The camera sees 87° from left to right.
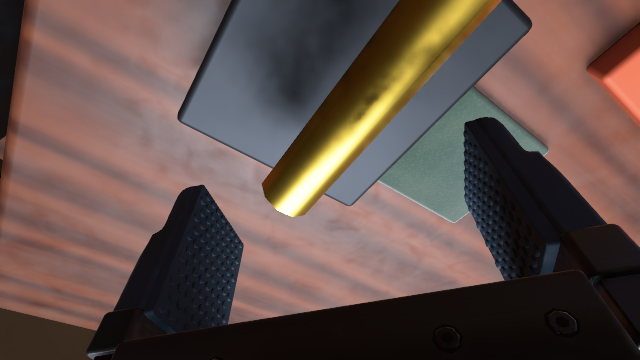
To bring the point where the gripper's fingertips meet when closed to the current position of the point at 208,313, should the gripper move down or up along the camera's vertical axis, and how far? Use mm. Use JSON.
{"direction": "down", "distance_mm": 39}

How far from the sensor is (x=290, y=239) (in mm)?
331

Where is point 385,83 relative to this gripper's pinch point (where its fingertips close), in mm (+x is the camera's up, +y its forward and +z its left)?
(37, -18, -15)

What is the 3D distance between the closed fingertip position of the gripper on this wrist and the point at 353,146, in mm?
19

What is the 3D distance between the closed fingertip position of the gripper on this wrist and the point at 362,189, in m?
0.084

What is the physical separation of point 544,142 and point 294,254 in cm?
24.4

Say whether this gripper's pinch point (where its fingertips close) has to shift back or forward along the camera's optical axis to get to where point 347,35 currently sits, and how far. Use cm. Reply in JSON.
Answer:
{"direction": "forward", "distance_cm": 2.2}

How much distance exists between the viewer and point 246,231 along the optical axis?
1.055 ft

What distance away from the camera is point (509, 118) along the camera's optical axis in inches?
9.62

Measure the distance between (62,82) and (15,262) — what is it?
0.762 feet

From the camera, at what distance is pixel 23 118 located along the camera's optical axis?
0.240m

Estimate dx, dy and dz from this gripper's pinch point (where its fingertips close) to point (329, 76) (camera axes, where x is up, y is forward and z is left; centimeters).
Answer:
(5.6, 3.4, 0.2)

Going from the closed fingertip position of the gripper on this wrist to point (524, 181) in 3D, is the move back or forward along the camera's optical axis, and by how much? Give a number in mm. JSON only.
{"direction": "back", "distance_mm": 47}

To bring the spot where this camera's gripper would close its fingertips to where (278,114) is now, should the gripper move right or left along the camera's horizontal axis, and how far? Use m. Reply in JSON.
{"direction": "left", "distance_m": 0.029}

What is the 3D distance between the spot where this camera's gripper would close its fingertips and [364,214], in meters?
0.186

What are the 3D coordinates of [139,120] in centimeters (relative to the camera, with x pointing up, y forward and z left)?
(4.3, 24.4, 13.1)

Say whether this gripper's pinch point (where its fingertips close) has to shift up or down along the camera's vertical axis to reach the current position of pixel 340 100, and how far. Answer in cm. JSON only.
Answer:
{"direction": "up", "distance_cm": 3.4}

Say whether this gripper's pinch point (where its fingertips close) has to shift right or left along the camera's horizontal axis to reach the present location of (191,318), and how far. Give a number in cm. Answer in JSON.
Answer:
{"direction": "left", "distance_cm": 4.6}

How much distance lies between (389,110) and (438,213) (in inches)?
8.17

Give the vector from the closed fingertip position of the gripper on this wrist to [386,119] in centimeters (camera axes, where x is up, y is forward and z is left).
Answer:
(2.7, -0.6, -1.8)
